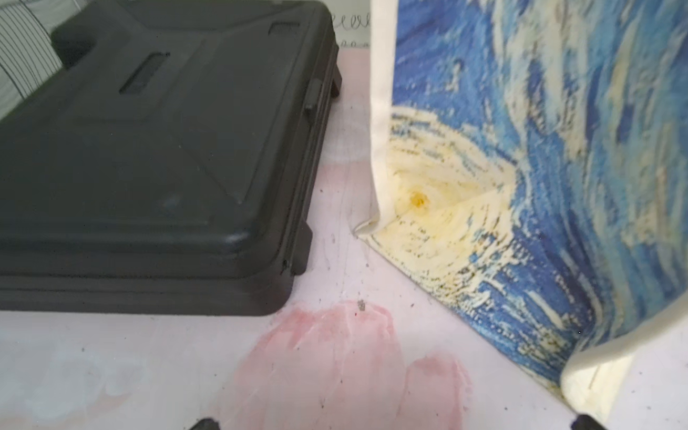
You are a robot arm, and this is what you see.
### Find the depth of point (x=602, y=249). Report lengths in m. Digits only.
0.123

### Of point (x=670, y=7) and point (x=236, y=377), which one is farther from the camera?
point (x=236, y=377)

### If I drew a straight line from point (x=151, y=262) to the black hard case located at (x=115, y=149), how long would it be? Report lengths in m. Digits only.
0.060

